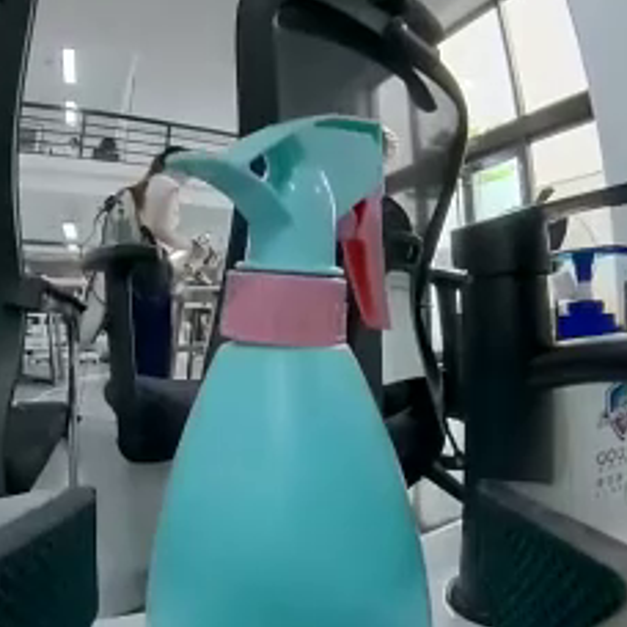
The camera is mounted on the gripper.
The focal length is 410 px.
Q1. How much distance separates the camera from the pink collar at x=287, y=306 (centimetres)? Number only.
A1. 8.2

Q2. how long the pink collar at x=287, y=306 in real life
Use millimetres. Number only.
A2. 25

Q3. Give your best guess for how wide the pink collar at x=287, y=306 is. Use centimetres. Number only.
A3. 1.4

